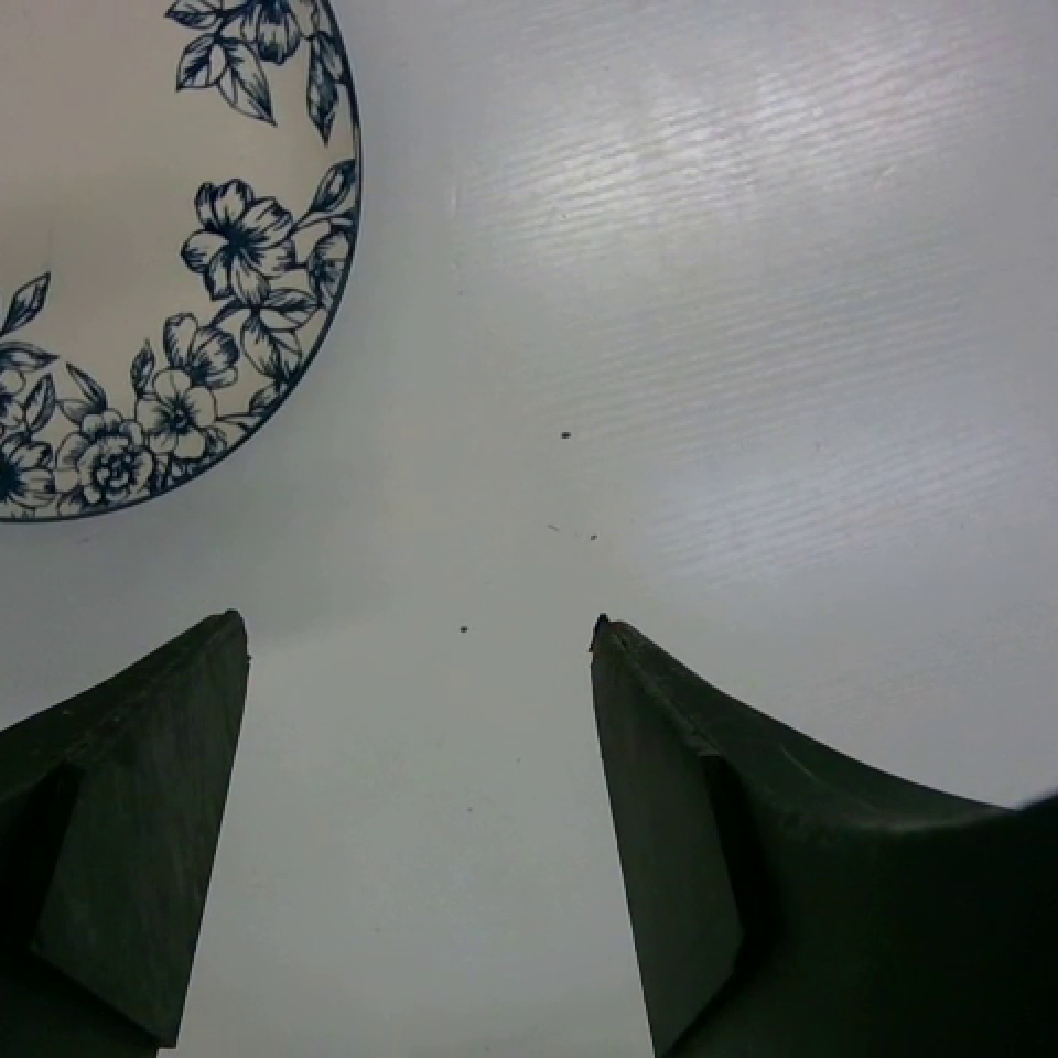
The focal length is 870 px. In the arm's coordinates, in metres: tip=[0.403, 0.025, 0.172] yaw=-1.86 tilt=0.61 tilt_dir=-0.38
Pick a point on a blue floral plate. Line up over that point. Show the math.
Blue floral plate: at (49, 232)
Where the gripper would land: (408, 462)
Error right in the image ≈ -0.109 m
Error up in the image ≈ 0.077 m
Image right, in the arm's axes = (cos(yaw), sin(yaw)) = (cos(-1.86), sin(-1.86)) = (-0.285, -0.958)
Image up, in the arm's axes = (-sin(yaw), cos(yaw)) = (0.958, -0.285)
Move = error right × image right + error up × image up = -0.109 × (-0.285, -0.958) + 0.077 × (0.958, -0.285) = (0.105, 0.082) m
New position = tip + move = (0.403, 0.025) + (0.105, 0.082) = (0.508, 0.107) m
Distance to move = √(0.105² + 0.082²) = 0.133 m
Lined up before moving (within 0.02 m)? 0.133 ≥ 0.02, so no
